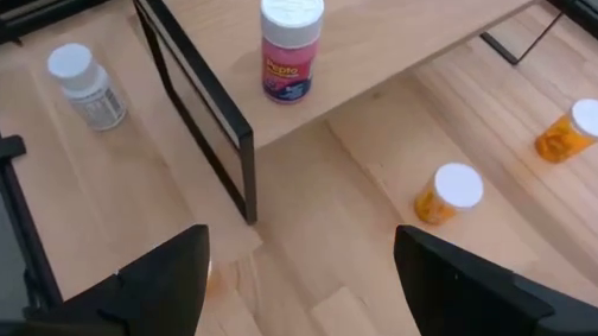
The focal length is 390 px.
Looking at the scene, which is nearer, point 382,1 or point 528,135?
point 382,1

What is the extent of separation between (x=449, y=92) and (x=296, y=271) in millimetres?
296

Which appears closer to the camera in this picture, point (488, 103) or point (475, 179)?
point (475, 179)

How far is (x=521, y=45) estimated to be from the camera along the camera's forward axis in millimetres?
537

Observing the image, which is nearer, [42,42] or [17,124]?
[17,124]

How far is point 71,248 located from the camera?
1.233ft

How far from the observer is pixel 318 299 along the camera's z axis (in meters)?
0.374

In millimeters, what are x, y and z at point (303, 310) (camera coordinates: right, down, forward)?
(3, 137, 369)

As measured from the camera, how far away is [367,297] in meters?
0.379

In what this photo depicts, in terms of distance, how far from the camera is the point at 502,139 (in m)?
0.471

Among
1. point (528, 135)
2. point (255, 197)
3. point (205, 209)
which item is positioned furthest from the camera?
point (528, 135)

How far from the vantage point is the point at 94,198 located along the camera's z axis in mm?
400

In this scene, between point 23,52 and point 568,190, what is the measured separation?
0.687 m

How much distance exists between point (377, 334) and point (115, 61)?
444 mm

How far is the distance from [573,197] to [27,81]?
661mm

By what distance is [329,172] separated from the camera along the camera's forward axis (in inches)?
17.11

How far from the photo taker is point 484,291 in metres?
0.071

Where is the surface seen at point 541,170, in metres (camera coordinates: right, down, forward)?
(0.275, 0.003, 0.456)

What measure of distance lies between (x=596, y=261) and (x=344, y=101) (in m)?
0.328

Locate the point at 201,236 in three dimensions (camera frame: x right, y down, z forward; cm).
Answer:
(-2.5, 1.7, 9.5)

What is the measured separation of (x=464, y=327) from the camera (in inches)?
3.04

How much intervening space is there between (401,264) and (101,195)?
1.261 feet

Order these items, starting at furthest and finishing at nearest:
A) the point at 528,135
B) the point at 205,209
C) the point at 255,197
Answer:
the point at 528,135 → the point at 205,209 → the point at 255,197
